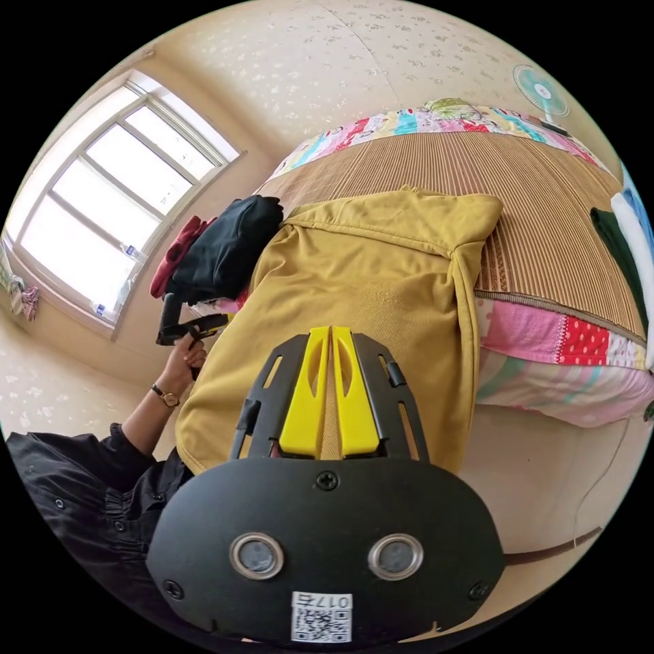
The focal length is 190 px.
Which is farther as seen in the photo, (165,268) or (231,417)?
(165,268)

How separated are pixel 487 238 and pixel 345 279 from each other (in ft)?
0.75

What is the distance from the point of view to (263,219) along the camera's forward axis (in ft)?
1.40

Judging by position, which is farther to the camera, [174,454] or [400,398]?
[174,454]

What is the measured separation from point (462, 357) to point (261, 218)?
0.52 metres

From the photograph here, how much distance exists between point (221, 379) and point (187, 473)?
17.6 centimetres

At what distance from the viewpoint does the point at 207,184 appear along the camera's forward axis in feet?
3.28

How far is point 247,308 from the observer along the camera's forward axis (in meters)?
0.25

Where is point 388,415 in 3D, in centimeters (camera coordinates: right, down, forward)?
(2.3, 3.1, 6.8)

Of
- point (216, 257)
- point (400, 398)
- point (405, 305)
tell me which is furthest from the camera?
point (216, 257)

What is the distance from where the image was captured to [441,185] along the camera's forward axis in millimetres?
291

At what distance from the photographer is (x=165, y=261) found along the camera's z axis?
42.0 centimetres

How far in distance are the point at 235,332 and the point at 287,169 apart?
3.709 ft

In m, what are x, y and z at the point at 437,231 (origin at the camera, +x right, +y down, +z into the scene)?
(0.155, -0.145, 0.223)

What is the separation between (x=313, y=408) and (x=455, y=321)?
17.3 cm

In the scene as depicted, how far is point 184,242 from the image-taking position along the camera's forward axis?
0.46 m

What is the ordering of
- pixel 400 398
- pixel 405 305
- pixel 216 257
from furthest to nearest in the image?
pixel 216 257
pixel 405 305
pixel 400 398

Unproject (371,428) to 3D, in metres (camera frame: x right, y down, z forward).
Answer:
(0.016, 0.034, 0.064)

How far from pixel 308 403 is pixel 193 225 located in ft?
2.38

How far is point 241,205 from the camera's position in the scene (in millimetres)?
465

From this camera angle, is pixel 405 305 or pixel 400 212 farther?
pixel 400 212

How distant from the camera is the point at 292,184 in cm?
67.2

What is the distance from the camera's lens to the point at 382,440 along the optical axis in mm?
61
